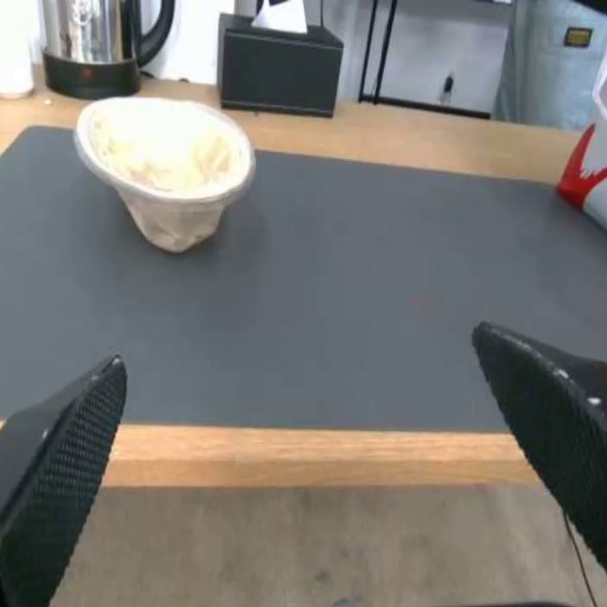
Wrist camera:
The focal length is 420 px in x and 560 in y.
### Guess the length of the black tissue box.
~20.2 cm

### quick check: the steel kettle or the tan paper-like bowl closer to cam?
the tan paper-like bowl

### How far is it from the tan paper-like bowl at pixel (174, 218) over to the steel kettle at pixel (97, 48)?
~40.6 cm

